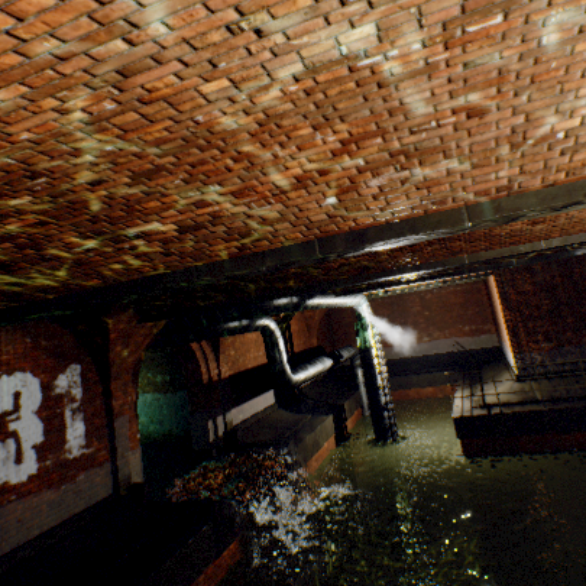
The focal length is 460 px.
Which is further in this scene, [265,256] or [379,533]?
[379,533]

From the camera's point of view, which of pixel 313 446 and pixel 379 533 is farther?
pixel 379 533

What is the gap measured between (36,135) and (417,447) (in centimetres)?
2656

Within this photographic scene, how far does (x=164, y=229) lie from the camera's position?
11.9ft

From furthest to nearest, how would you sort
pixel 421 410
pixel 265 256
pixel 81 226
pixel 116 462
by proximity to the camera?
pixel 421 410, pixel 116 462, pixel 265 256, pixel 81 226

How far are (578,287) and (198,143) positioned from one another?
686 inches

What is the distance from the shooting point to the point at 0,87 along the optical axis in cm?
161

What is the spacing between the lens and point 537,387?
16464 millimetres

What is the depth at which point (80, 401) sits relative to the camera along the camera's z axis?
1046cm

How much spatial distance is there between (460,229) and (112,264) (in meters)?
3.14

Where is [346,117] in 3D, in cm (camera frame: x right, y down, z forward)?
(28, -93, 234)

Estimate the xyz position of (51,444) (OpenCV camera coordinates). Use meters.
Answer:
(-4.80, 2.93, 9.68)

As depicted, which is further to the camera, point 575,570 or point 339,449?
point 339,449

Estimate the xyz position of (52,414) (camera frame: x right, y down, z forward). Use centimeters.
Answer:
(-486, 238, 977)

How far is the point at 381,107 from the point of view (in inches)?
89.7

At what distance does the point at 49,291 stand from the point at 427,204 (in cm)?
393

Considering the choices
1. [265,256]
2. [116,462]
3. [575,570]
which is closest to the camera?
[265,256]

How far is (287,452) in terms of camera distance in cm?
1449

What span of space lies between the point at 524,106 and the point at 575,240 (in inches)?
249

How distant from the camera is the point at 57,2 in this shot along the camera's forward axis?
1.20 meters

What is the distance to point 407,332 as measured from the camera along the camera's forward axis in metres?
28.2

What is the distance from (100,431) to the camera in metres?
10.9

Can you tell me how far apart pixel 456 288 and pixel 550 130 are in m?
25.8
